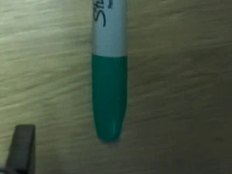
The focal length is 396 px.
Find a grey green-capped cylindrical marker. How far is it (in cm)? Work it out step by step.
Position in the image: (110, 34)
Edges: (92, 26), (126, 26)
Span in pixels = 126 − 92 = 34 px
Actual span ≈ 1.8 cm
Distance from the camera = focal length × actual span ÷ span in pixels = 396 × 1.8 ÷ 34 = 21.0 cm
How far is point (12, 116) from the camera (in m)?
0.243
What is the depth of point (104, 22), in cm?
21.4
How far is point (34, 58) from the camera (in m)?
0.233
